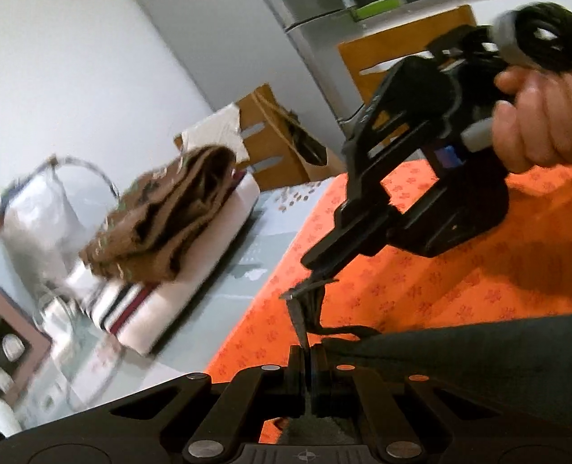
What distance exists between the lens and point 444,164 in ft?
0.61

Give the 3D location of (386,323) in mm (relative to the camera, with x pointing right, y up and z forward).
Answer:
(68, -62, 218)

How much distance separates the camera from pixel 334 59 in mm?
1088

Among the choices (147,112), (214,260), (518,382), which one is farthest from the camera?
(147,112)

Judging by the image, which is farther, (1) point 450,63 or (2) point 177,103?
(2) point 177,103

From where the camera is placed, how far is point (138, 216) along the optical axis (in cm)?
32.8

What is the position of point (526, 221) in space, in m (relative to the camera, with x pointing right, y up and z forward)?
(0.183, 0.013, 0.213)

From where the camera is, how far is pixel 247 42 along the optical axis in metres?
1.06

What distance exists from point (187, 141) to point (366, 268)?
3.233 feet

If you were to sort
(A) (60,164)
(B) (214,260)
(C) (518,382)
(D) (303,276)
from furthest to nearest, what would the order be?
1. (A) (60,164)
2. (B) (214,260)
3. (D) (303,276)
4. (C) (518,382)

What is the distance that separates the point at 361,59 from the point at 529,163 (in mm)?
873

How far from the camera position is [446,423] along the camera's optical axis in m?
0.06

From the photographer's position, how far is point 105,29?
38.57 inches

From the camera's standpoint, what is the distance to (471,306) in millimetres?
189

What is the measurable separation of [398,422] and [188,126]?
1.33 meters

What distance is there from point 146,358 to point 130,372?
0.101 ft

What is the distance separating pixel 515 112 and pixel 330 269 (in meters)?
0.13

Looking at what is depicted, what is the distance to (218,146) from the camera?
384 mm

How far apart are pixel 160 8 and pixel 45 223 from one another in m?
1.03

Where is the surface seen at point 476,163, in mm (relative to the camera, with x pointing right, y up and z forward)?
(118, 46, 186)

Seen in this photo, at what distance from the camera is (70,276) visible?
57.8cm

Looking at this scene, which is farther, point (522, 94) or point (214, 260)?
point (214, 260)
